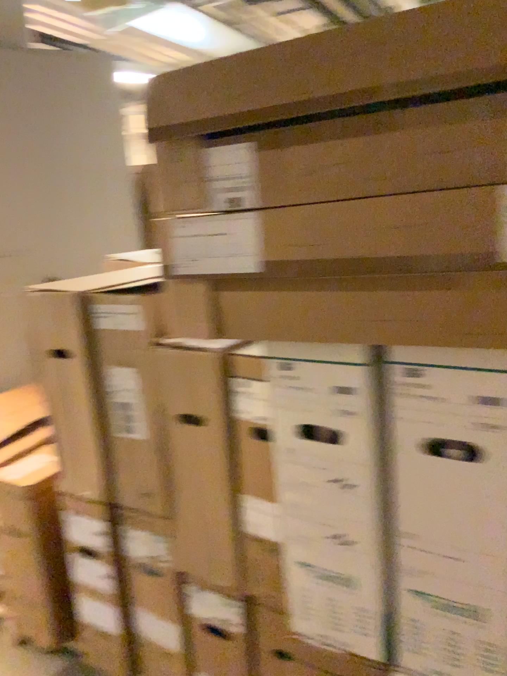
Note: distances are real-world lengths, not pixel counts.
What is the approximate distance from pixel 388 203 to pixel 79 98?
3.28 meters

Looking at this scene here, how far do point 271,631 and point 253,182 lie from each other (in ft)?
3.87

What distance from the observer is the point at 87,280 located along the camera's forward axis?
1640 millimetres

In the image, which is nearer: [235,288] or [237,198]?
[237,198]

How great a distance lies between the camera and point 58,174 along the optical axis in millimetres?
3457

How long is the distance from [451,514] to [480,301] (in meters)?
0.38

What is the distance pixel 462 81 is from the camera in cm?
72

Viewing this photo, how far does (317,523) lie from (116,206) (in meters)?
3.03

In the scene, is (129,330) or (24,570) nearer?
(129,330)

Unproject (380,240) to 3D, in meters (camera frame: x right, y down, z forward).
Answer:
(0.18, -0.13, 0.80)

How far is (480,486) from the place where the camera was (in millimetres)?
874

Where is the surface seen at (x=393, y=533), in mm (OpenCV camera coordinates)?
(242, 348, 964)

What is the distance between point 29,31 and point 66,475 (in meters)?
2.72

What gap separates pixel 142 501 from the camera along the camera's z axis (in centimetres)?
163

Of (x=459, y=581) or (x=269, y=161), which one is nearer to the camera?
(x=269, y=161)

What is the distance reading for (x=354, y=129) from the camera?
0.80 m

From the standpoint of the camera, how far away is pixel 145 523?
1.65 m

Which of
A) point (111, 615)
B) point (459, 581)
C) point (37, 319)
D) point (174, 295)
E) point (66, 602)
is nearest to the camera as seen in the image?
point (459, 581)

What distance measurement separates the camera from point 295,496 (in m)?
1.08

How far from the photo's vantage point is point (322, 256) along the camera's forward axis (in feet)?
2.78

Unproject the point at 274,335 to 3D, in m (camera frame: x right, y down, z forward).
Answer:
(0.04, 0.01, 0.93)

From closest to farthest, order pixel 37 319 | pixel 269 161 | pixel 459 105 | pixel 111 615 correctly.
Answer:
1. pixel 459 105
2. pixel 269 161
3. pixel 111 615
4. pixel 37 319

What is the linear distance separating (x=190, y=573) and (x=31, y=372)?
2.05m
